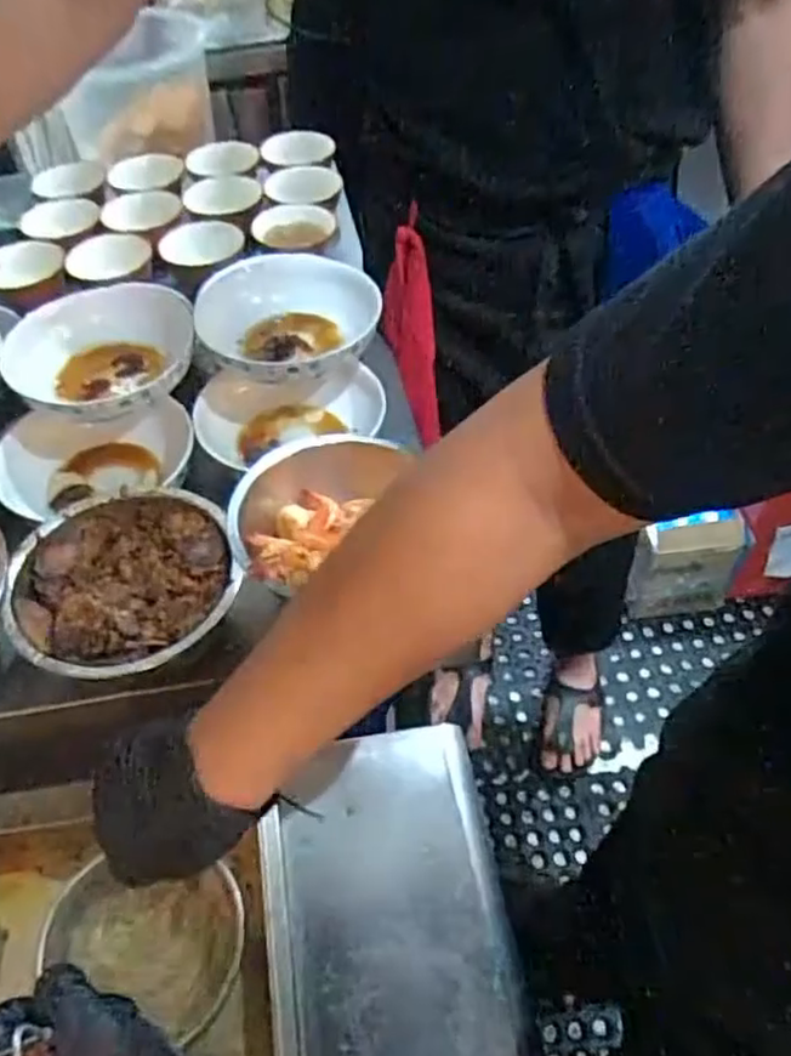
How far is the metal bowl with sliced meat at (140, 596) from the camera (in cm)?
60.7
